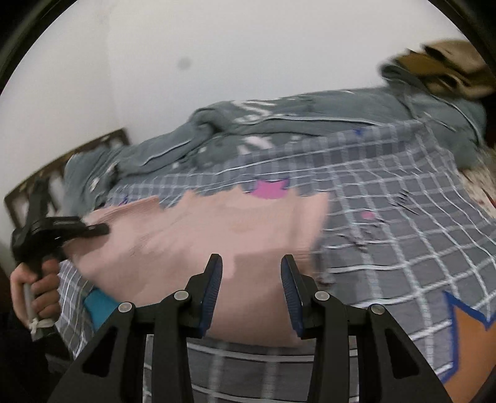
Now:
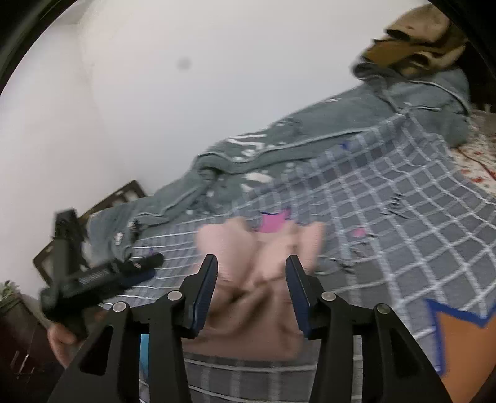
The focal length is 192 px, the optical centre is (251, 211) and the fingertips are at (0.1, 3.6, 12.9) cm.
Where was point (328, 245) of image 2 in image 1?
[334, 221]
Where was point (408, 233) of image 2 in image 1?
[419, 227]
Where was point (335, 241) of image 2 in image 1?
[342, 218]
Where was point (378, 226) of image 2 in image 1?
[389, 214]
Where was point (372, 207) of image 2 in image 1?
[380, 196]
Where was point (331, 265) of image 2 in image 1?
[340, 240]
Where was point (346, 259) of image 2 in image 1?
[357, 237]
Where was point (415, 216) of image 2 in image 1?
[424, 214]
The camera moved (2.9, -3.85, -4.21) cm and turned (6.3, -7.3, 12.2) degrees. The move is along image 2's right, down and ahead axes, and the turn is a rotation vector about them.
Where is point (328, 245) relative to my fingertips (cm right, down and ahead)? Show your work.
In image 1: (334, 221)
Lens distortion: small
With the camera's turn undone = (334, 221) rotated by (-6.3, 7.3, -12.2) degrees = (368, 222)
Parallax in x = 368 − 328 = 40 px
Pixels from centre = 368 − 251 = 117 px
Depth = (focal length × move right − pixels from centre × move ahead) / parallax = (192 × 2.9 − 117 × (-4.21)) / 40 = (556.8 − (-492.57)) / 40 = 1049.37 / 40 = 26.2 cm
Right of the camera ≈ 11.2 cm
Down from the camera ≈ 5.0 cm
Offset = (right, down, depth) − fingertips = (11.2, 5.0, 26.2) − (0.1, 3.6, 12.9) = (11.1, 1.4, 13.3) cm
If I closed now, would that point be between the fingertips? no
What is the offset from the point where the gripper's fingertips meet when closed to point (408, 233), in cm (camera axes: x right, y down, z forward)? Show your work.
In image 1: (419, 227)
Lens distortion: too large to triangulate
Estimated depth ≈ 18.2 cm
Right of the camera ≈ 19.9 cm
Down from the camera ≈ 2.8 cm
Offset = (right, down, depth) − fingertips = (19.9, 2.8, 18.2) − (0.1, 3.6, 12.9) = (19.8, -0.8, 5.3) cm
If I closed now, would that point be between the fingertips? no
